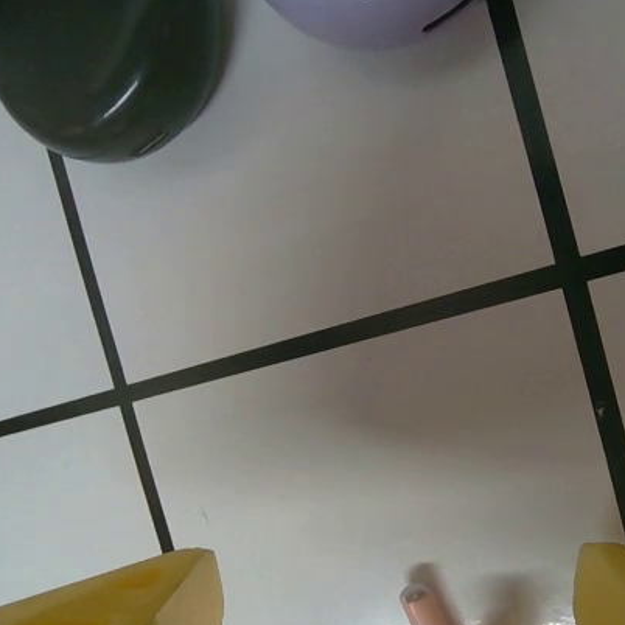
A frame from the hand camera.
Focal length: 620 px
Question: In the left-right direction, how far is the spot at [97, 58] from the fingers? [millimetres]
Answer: left: 53 mm

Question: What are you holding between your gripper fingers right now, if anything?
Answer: Nothing

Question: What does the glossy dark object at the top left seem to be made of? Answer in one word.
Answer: Plastic

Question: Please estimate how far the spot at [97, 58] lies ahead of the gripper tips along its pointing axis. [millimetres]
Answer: 51 mm

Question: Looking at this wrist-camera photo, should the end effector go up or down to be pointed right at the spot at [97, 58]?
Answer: up

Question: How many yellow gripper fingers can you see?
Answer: Two

